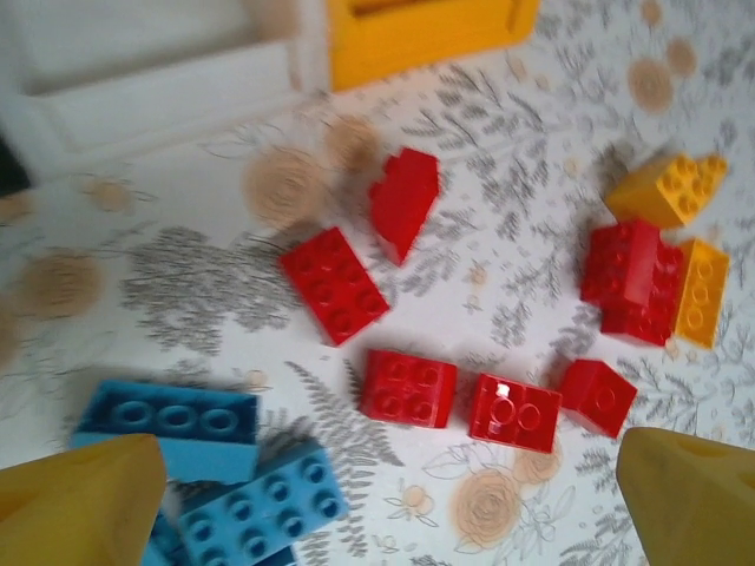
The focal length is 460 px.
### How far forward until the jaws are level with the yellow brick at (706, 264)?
Estimated 191mm.

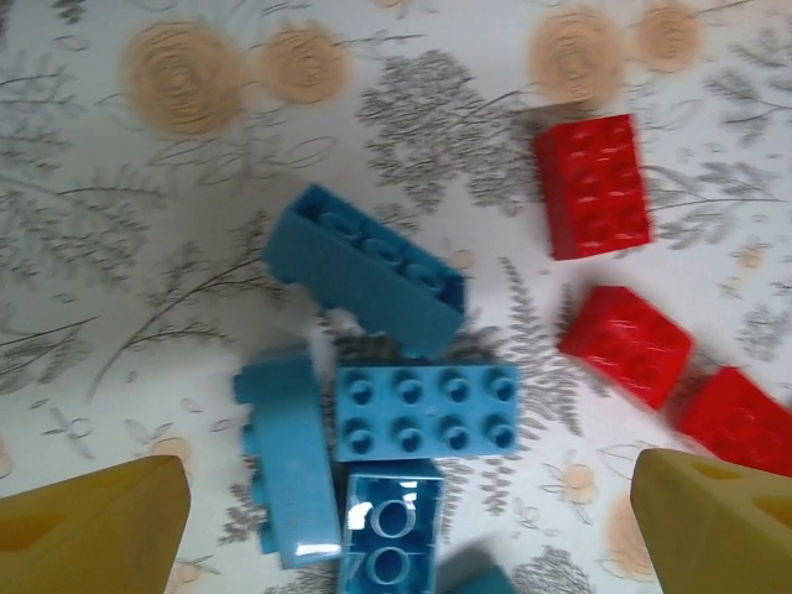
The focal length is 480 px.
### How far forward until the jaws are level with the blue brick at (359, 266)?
Estimated 62mm.

